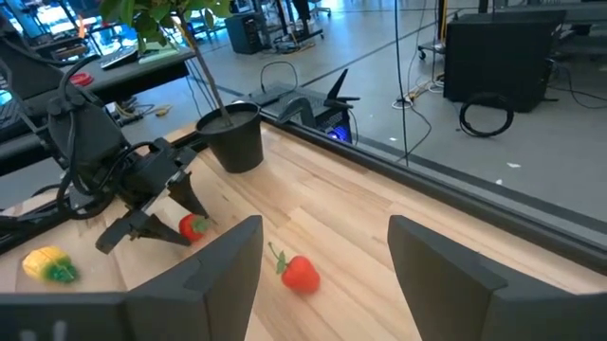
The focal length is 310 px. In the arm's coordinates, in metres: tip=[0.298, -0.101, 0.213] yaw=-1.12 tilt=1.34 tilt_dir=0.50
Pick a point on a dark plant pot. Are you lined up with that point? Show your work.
Dark plant pot: pixel (234, 141)
Spot straight below the gripper: below the image
Gap right in the image ≈ -0.161 m
Gap up in the image ≈ 0.387 m
Image right, in the arm's axes = (cos(yaw), sin(yaw)) = (cos(-1.12), sin(-1.12)) = (0.436, -0.900)
Image up, in the arm's axes = (-sin(yaw), cos(yaw)) = (0.900, 0.436)
Move = gap right × image right + gap up × image up = -0.161 × (0.436, -0.900) + 0.387 × (0.900, 0.436) = (0.278, 0.314) m
New position = tip + move = (0.298, -0.101) + (0.278, 0.314) = (0.576, 0.213) m
Length of the move = √(0.278² + 0.314²) = 0.419 m
Lined up (within 0.02 m)? 0.419 ≥ 0.02, so no
